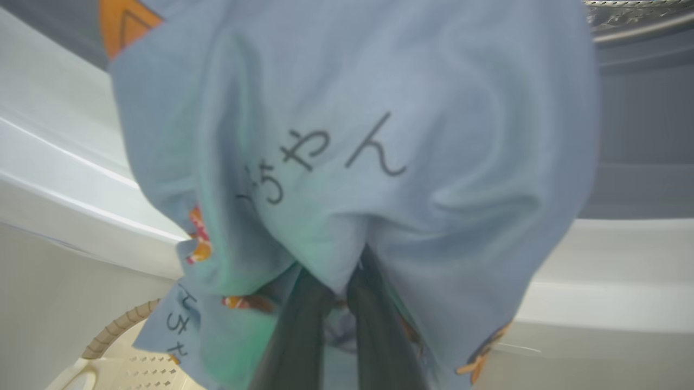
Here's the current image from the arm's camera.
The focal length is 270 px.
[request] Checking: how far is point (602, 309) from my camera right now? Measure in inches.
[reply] 4.2 in.
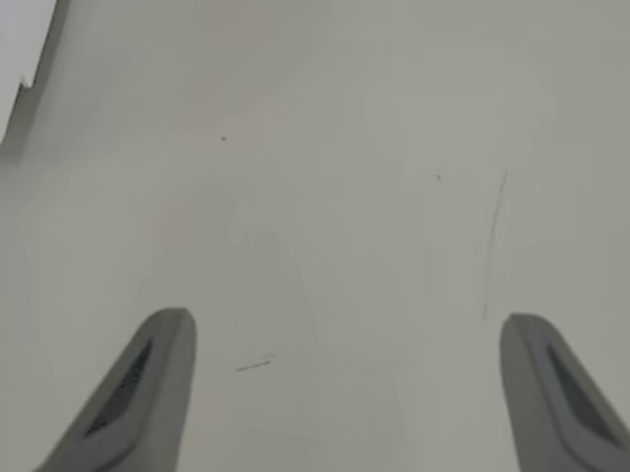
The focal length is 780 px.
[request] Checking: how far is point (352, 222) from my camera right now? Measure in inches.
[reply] 13.3 in.
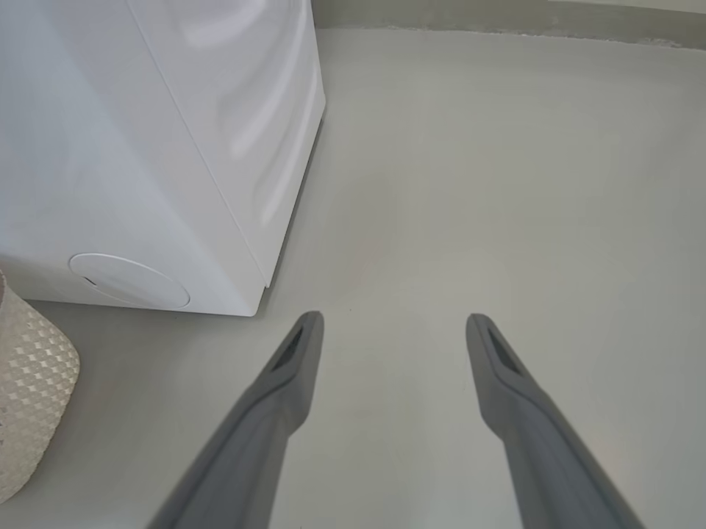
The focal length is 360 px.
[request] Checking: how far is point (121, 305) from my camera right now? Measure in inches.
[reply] 15.6 in.
